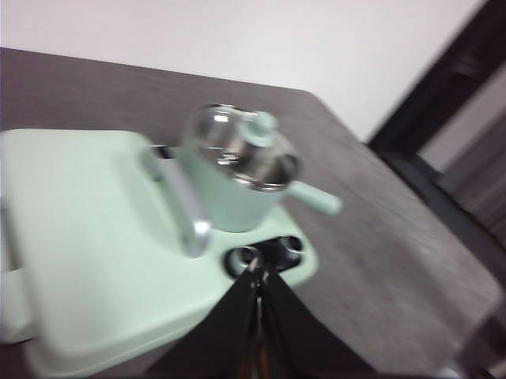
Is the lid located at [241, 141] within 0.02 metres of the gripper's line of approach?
No.
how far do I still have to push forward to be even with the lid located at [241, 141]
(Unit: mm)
333 millimetres.
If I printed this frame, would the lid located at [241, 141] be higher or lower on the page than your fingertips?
Higher.
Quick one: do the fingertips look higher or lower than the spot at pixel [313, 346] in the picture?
Higher.
